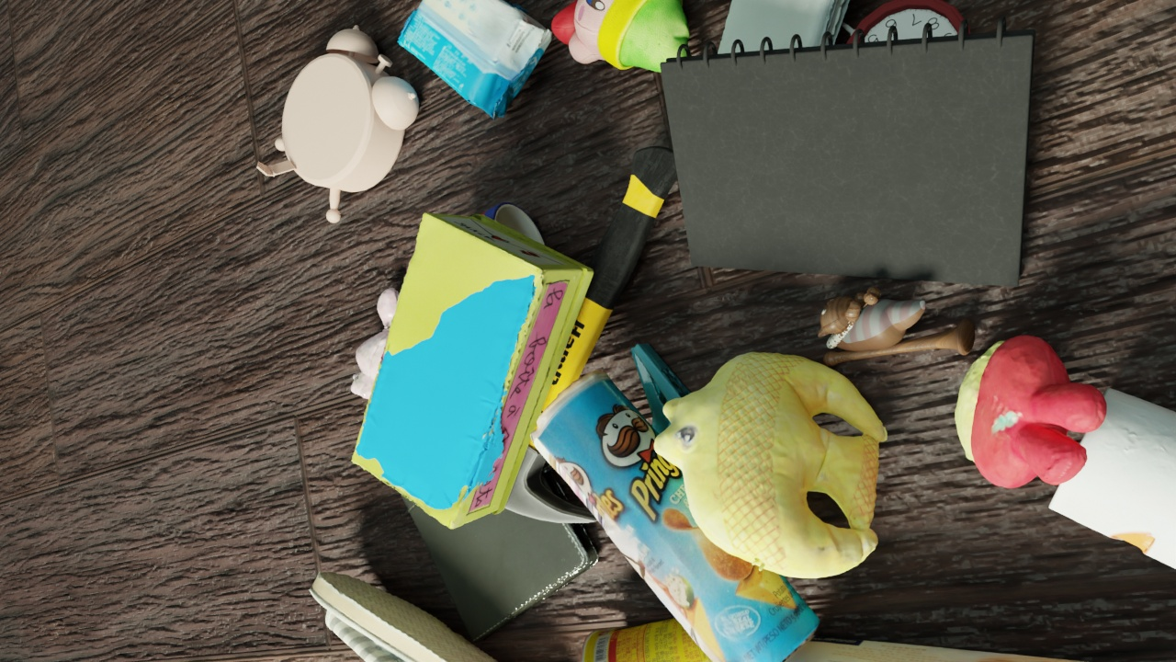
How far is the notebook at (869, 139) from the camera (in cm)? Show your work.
Edges: (673, 151), (1027, 151)
Physical size ≈ 23.9 cm
Size in pixels = 1027 - 673 = 354 px
Focal length ≈ 840 px
Distance = focal length × physical size / size in pixels = 840 × 23.9 / 354 = 56.7 cm
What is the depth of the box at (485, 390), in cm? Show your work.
Edges: (511, 229), (410, 500)
Physical size ≈ 22.7 cm
Size in pixels = √((511 - 410)² + (500 - 229)²) = 289 px
Distance = focal length × physical size / size in pixels = 840 × 22.7 / 289 = 66.0 cm
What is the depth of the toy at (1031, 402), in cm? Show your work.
Edges: (1021, 335), (1021, 487)
Physical size ≈ 9.0 cm
Size in pixels = 487 - 335 = 152 px
Distance = focal length × physical size / size in pixels = 840 × 9.0 / 152 = 49.7 cm
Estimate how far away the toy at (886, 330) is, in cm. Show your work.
Edges: (818, 334), (973, 321)
Physical size ≈ 10.7 cm
Size in pixels = √((973 - 818)² + (334 - 321)²) = 156 px
Distance = focal length × physical size / size in pixels = 840 × 10.7 / 156 = 57.6 cm
